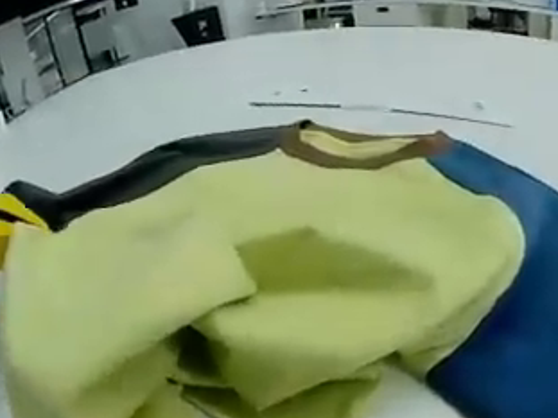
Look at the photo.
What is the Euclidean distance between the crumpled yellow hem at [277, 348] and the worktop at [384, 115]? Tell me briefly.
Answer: Around 284 millimeters, point to point.
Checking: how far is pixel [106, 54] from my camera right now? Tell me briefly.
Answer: The depth is 5387 millimeters.
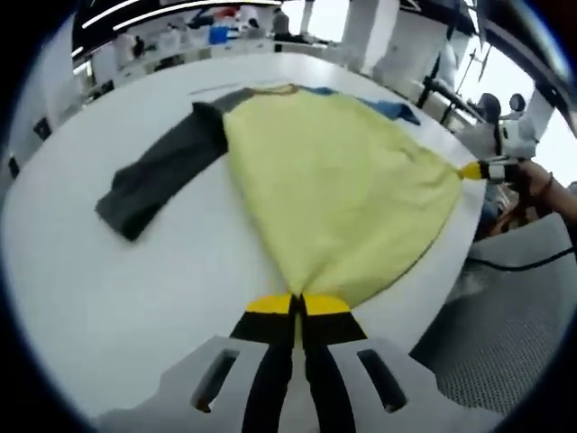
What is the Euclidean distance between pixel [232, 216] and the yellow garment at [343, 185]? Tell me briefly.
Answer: Around 116 millimeters, point to point.
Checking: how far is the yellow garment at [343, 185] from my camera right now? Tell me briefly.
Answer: The depth is 198 millimeters.
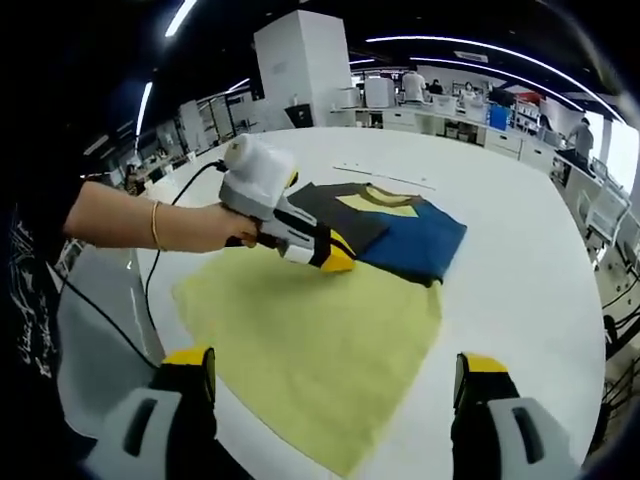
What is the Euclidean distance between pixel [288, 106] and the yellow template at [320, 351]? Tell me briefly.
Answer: Around 3325 millimeters, point to point.
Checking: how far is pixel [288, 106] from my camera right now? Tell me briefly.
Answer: The depth is 2514 millimeters.
